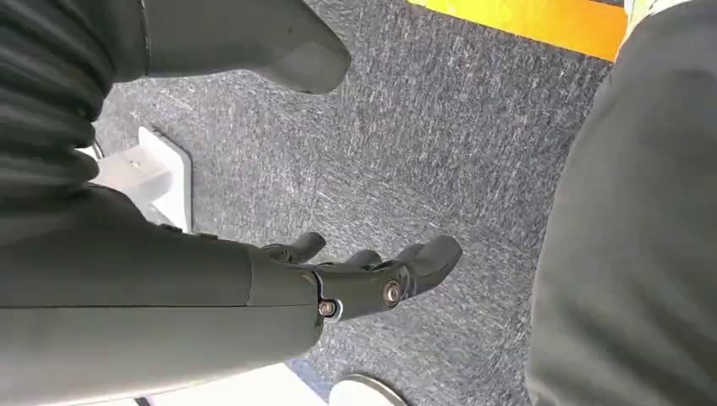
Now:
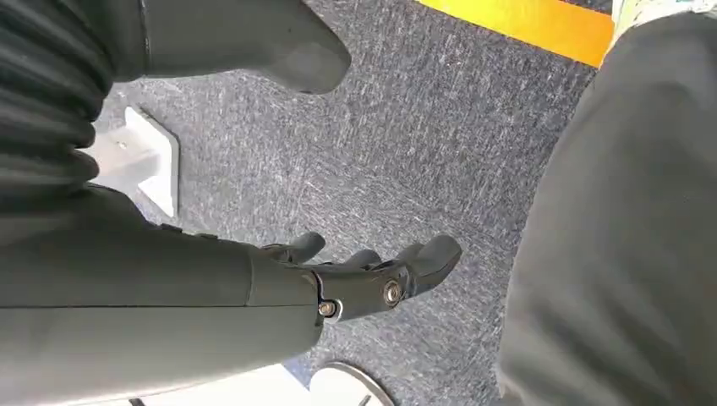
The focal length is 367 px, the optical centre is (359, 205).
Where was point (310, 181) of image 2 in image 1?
[322, 191]
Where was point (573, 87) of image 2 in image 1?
[587, 82]
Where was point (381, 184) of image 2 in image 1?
[394, 191]
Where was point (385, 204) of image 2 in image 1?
[399, 211]
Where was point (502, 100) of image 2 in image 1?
[514, 99]
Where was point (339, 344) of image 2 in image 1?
[357, 356]
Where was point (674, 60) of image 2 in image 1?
[696, 46]
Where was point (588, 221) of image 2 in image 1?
[616, 215]
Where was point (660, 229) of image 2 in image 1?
[696, 221]
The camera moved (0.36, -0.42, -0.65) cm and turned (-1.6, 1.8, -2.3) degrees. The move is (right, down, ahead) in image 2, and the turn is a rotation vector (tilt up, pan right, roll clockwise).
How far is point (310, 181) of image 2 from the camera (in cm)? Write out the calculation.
Match in image 1: (322, 191)
Lens distortion: small
Without the rotation = (322, 191) rotated by (1.6, -1.8, 2.3) degrees = (311, 179)
Shift in y = 179 - 181 = -2 px, too small to triangulate
Depth by eye ≈ 85.3 cm
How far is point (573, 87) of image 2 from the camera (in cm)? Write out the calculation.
Match in image 1: (587, 82)
Lens distortion: small
Without the rotation = (587, 82) rotated by (1.6, -1.8, 2.3) degrees = (578, 82)
Shift in x = 578 - 573 = 5 px, too small to triangulate
Depth by eye ≈ 49.2 cm
